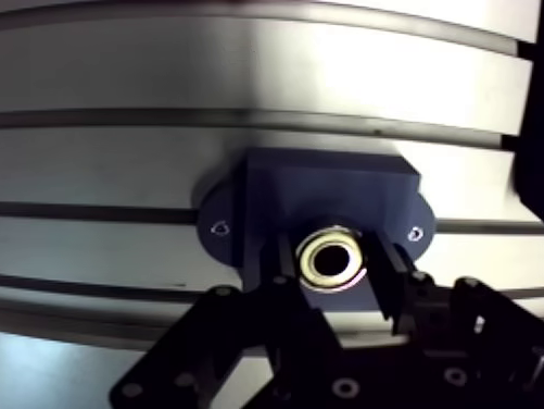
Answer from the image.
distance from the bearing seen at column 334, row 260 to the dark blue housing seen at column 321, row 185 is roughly 4 cm
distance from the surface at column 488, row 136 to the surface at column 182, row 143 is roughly 16 cm
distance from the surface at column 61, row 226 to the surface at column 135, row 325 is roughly 7 cm
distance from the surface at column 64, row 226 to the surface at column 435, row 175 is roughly 19 cm
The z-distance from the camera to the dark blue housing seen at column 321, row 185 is 17 cm.
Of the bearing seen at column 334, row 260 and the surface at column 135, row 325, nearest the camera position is the bearing seen at column 334, row 260.
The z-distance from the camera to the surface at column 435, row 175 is 20 cm.
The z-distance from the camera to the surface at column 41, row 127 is 18 cm.
